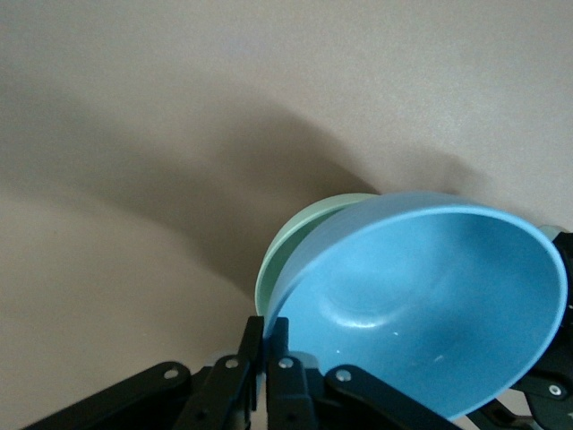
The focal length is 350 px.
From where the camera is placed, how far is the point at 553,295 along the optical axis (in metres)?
0.155

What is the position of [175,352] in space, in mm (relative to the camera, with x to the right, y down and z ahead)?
(-101, 118, 305)

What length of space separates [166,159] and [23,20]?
0.104 meters

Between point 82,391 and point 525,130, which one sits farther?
point 82,391

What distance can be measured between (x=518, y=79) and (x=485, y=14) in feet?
0.162

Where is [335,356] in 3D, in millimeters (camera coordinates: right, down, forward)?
(27, 81, 203)

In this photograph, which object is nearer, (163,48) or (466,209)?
(466,209)

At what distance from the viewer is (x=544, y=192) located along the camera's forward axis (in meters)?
0.268

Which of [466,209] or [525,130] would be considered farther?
[525,130]

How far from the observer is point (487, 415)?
0.677ft

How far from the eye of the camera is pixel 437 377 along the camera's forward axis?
0.650ft

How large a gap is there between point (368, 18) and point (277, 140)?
0.299 ft

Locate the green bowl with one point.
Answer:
(304, 228)

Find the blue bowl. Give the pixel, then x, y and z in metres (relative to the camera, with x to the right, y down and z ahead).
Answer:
(421, 296), at (0.080, 0.047, 0.210)

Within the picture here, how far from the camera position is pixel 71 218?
243 millimetres

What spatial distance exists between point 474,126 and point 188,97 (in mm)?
194

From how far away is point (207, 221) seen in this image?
0.831ft

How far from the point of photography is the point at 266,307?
8.92 inches

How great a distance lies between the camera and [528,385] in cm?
19.2
